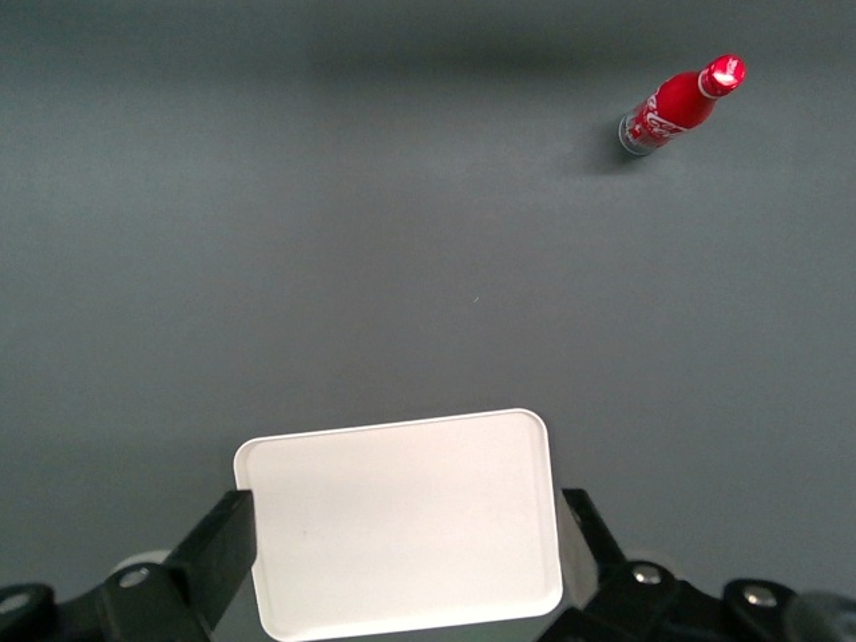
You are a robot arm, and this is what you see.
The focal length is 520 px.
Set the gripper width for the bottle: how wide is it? 4.9 cm
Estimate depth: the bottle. 45.6 cm
